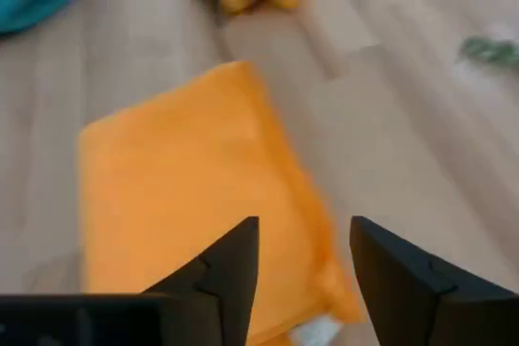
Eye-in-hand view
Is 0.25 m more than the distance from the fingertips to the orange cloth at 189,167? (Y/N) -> Y.
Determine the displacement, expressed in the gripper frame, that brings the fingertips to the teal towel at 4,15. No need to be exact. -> Left 0.28 m, up 0.09 m, forward 0.25 m.
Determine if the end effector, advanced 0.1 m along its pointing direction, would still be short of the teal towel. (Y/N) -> Y.
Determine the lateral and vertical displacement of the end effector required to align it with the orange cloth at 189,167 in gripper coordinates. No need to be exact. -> Left 0.08 m, down 0.02 m.
